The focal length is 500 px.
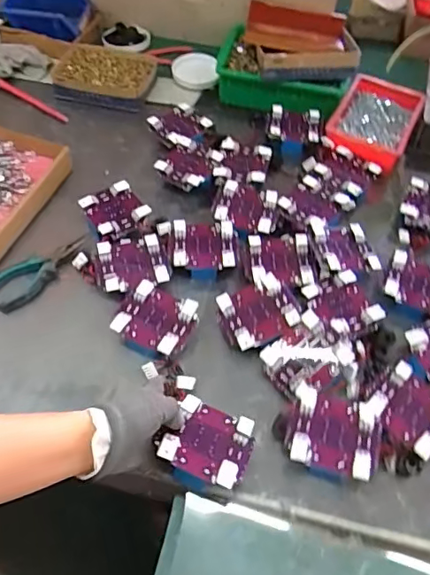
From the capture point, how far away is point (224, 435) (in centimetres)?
55.6

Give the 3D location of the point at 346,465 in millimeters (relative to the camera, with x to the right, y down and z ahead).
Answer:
(142, 192, 545)

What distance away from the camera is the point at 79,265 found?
2.328 ft

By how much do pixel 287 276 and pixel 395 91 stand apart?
474 millimetres

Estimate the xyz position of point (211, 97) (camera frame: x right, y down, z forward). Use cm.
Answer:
(-0.8, -37.6, 99.3)

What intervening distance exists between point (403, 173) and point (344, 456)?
0.600 m

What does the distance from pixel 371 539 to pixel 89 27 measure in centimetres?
107.9

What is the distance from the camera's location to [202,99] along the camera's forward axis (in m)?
0.988

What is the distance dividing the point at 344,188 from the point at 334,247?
0.127 m

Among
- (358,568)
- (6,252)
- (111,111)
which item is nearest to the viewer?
(358,568)

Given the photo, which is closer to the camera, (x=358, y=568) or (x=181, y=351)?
(x=358, y=568)

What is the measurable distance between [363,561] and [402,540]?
5.0 cm

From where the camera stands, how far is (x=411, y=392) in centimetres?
60.7

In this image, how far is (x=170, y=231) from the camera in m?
0.758

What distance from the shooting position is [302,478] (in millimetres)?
567

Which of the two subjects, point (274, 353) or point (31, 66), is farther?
point (31, 66)

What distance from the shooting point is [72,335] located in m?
0.667

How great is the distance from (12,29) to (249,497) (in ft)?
3.344

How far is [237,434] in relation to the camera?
1.826 feet

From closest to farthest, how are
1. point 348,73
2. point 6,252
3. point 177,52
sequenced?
1. point 6,252
2. point 348,73
3. point 177,52

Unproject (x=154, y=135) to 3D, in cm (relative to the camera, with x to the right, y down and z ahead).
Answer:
(-10.6, -26.6, 87.9)

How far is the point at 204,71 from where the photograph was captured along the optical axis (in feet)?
3.335

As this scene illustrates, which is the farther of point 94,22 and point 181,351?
point 94,22
